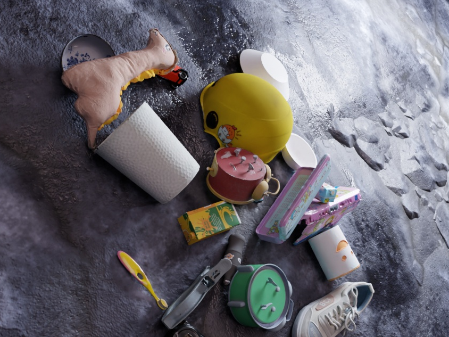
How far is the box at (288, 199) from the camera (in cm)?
106.5
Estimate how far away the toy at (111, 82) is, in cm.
97.2
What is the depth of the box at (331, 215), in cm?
117.7
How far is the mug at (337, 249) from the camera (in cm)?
113.1
